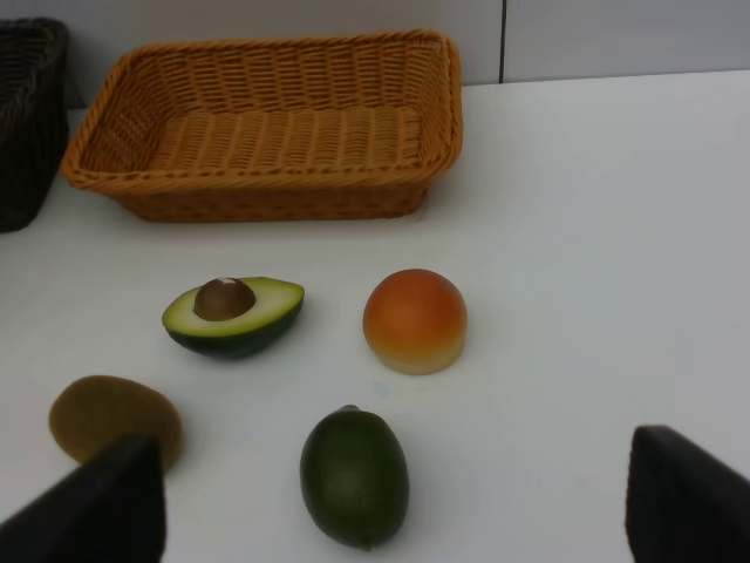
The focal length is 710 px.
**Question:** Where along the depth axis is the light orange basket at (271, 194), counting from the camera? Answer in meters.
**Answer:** 0.524

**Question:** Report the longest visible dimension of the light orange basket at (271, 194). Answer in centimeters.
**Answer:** 29.9

